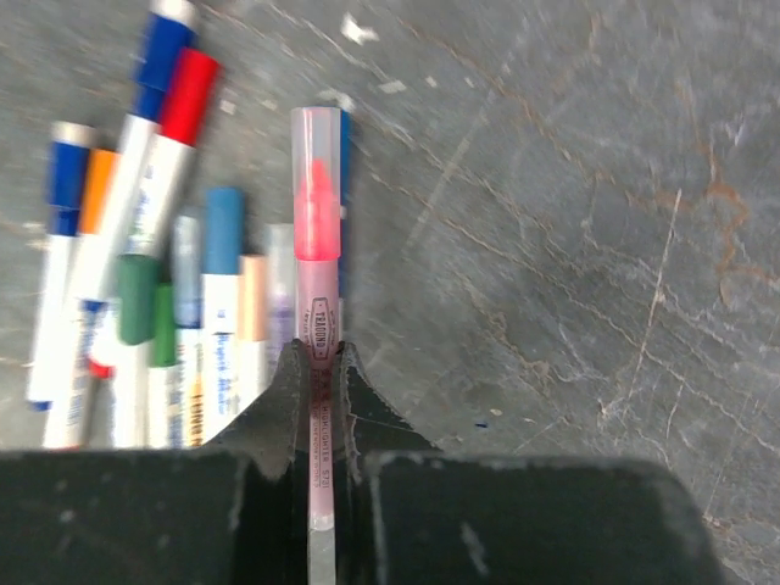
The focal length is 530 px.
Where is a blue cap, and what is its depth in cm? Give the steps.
Location: (223, 244)
Opposite edges: (223, 274), (225, 187)
Size in the image = sqrt((225 - 223)^2 + (274 - 187)^2) = 87 px
True size ≈ 3.0 cm
Depth = focal length * true size / size in the image = 530 * 3.0 / 87 = 18.3 cm
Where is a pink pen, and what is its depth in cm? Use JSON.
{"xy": [316, 121], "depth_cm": 13.1}
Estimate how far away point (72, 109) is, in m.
0.194
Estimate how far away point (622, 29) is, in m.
0.169
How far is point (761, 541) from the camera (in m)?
0.189
